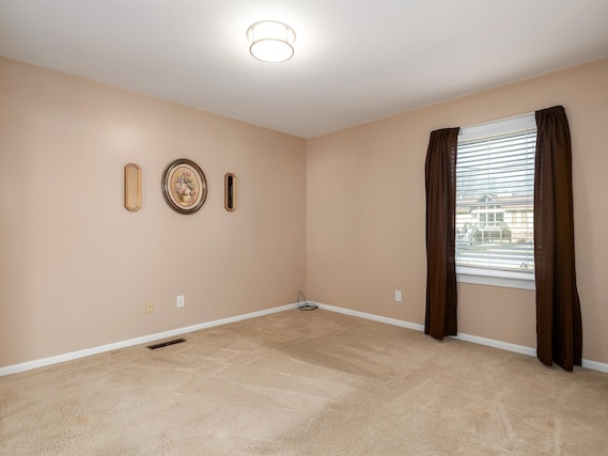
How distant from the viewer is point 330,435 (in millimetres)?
1950

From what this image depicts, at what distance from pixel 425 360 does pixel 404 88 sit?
250 cm

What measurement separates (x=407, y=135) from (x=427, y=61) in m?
1.24

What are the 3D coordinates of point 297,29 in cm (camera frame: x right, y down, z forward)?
(-4, -134, 238)

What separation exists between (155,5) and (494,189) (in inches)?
123

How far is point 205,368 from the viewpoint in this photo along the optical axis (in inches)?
112

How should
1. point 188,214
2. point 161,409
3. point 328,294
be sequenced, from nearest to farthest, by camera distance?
1. point 161,409
2. point 188,214
3. point 328,294

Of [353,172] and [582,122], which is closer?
[582,122]

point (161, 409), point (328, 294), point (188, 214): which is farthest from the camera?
point (328, 294)

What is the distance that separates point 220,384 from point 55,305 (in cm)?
163

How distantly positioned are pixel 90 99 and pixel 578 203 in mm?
4280

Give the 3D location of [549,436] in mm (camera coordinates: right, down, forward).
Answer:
(1346, 1140, 1908)

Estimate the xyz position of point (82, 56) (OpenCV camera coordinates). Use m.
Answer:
(-1.72, -1.34, 2.77)

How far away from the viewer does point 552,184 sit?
2883 mm

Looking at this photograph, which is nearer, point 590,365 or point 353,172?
point 590,365

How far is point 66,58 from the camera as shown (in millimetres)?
2804

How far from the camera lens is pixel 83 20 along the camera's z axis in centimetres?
231

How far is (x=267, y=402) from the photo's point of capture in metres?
2.32

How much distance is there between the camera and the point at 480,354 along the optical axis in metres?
3.15

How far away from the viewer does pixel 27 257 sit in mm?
2878

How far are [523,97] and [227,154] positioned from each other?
10.2 feet

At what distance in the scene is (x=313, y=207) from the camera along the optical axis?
5.11 metres

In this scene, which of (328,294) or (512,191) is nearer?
(512,191)
